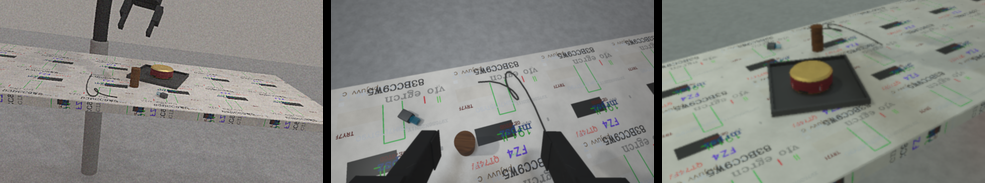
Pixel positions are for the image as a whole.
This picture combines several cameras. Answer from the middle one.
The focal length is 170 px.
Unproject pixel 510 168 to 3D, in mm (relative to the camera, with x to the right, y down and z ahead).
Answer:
(31, 129, 286)

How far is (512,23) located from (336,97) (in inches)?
54.15

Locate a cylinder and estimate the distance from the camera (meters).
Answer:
[465,142], 0.236 meters

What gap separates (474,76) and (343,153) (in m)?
0.253

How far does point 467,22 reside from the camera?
140.8cm

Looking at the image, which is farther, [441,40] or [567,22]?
[567,22]

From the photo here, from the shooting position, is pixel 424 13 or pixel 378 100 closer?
pixel 378 100

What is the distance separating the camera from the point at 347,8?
1.340m

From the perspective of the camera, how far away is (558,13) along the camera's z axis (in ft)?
5.161

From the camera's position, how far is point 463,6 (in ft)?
4.875

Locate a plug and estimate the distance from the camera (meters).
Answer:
(409, 117), 0.291 meters

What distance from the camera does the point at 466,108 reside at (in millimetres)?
322

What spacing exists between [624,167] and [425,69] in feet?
3.802

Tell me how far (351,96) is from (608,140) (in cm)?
48.6

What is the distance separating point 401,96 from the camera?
1.049ft

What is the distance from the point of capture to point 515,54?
1317 millimetres

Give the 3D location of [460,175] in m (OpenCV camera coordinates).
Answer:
(-0.051, 0.135, 0.274)

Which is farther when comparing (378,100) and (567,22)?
(567,22)

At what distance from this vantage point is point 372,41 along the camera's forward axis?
4.043 feet
